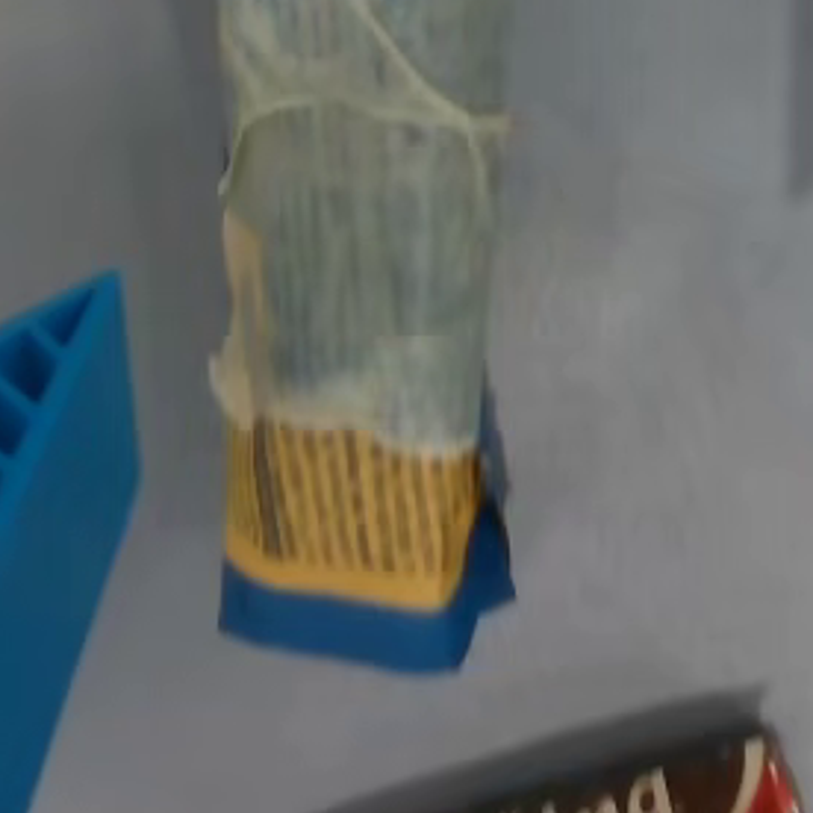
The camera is 21.5 centimeters above the table.
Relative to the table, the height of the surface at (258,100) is 3.0 centimeters.
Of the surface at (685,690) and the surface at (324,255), the surface at (324,255) is higher.
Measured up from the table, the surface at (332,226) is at 3.1 centimeters.
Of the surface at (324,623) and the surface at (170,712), the surface at (324,623) is higher.
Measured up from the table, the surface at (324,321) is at 3.0 centimeters.
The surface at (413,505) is 2.9 centimeters above the table.
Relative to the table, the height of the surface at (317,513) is 2.5 centimeters.
